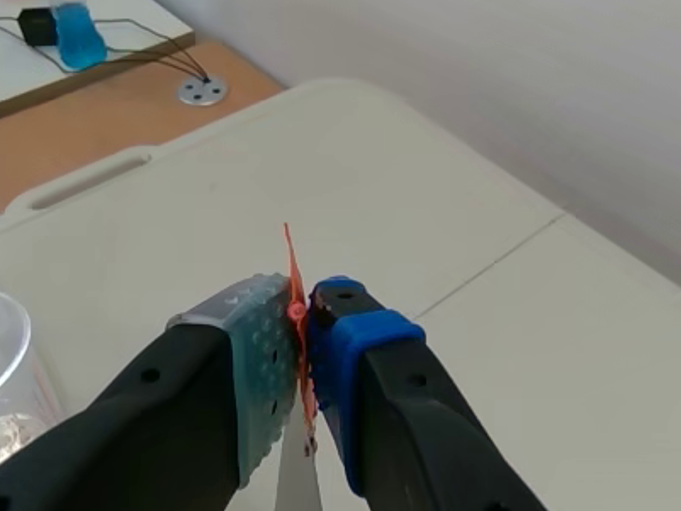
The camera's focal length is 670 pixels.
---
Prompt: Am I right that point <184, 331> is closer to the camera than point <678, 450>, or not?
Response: yep

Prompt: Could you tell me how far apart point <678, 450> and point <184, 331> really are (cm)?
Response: 37.7

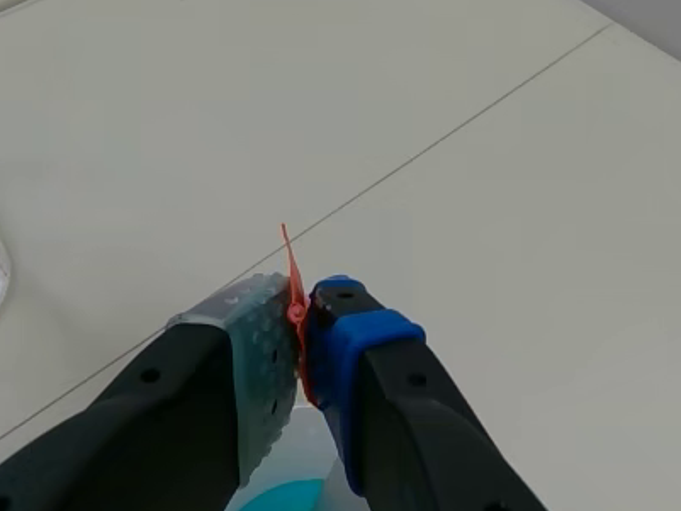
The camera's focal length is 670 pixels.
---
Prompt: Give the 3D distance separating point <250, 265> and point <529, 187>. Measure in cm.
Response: 15.5

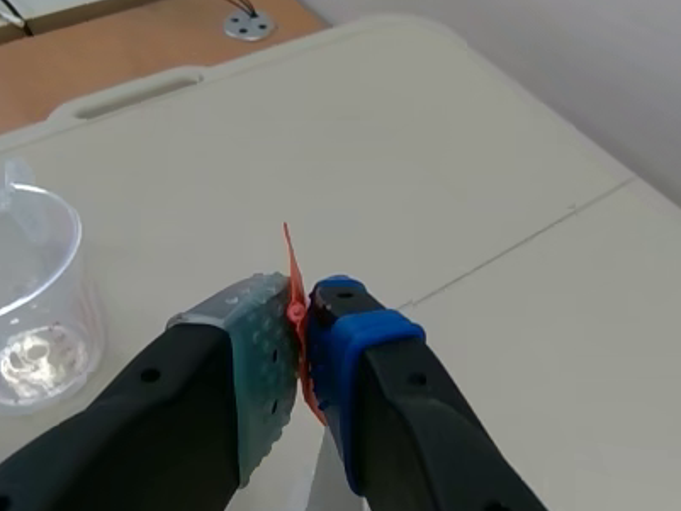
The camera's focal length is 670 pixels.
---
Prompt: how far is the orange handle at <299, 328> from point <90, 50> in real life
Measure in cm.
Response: 89.3

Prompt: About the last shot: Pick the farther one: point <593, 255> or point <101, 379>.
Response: point <593, 255>

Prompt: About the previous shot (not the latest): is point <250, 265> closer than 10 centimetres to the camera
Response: nope

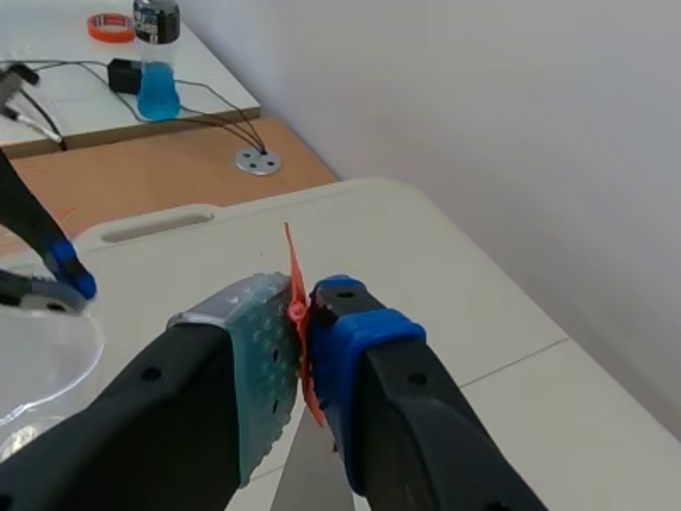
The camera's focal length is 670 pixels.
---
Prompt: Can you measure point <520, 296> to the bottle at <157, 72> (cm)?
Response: 74.8

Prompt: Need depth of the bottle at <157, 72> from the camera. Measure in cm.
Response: 109.4

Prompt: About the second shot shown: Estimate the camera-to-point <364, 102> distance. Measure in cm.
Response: 39.5

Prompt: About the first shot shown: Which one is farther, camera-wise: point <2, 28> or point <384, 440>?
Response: point <2, 28>

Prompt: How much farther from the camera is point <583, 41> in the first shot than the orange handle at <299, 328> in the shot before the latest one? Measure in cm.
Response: 46.7

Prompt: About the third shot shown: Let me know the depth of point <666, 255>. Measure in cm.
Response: 44.2

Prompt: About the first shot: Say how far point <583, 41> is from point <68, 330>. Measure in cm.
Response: 48.8

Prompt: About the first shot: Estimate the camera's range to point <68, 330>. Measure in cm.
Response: 44.5

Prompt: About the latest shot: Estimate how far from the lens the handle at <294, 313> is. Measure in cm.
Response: 12.6

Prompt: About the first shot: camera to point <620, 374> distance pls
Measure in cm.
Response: 42.1

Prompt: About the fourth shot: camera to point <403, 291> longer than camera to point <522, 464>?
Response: yep

